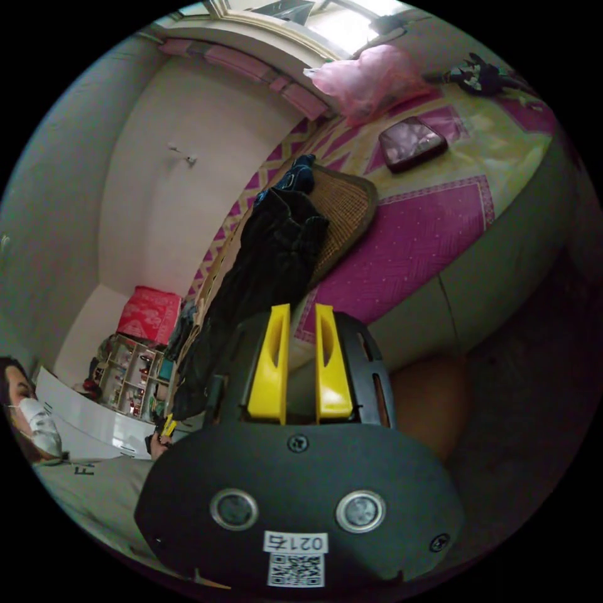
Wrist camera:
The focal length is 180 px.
Compute the depth difference, the spot at pixel <161, 365> minus the spot at pixel <441, 200>. About 2.60 metres.
Taking depth into account, what's the distance between the spot at pixel <441, 200> and the spot at pixel <161, 365>? About 4.11 metres.
Say how far the spot at pixel <359, 160> is from the spot at pixel <228, 198>. About 2.50 metres.
